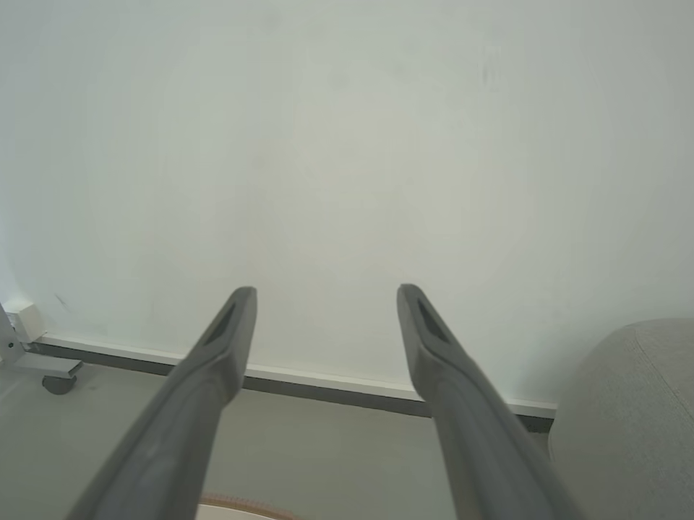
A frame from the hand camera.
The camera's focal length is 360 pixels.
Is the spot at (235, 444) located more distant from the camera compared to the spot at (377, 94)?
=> yep
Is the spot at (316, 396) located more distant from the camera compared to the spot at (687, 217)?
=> yep
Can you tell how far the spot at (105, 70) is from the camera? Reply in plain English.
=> It's 55.1 cm away.
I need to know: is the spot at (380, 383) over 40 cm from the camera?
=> yep
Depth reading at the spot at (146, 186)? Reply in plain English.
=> Its depth is about 61.2 cm.
